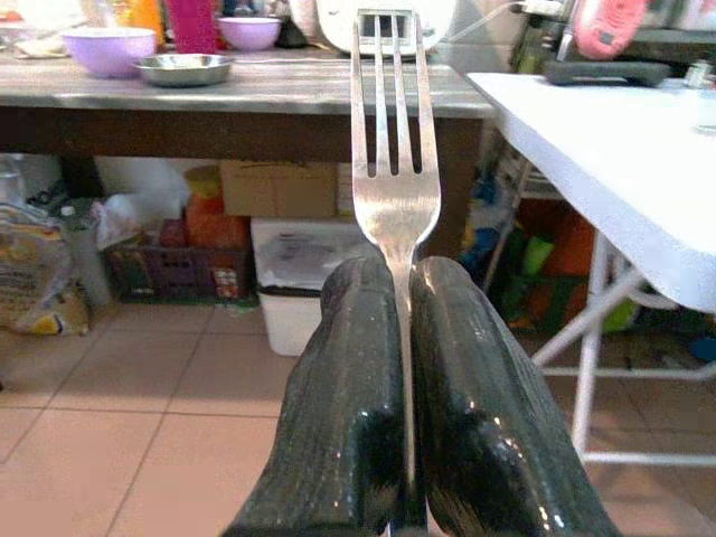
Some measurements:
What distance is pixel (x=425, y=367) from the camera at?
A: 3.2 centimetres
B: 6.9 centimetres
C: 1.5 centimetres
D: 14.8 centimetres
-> B: 6.9 centimetres
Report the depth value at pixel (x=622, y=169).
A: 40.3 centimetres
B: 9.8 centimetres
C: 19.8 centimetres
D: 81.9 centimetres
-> A: 40.3 centimetres
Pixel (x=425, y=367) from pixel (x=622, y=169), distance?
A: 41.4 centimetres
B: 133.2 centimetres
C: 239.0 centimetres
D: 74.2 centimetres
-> A: 41.4 centimetres
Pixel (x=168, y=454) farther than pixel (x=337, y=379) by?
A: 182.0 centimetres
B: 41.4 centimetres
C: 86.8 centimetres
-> C: 86.8 centimetres
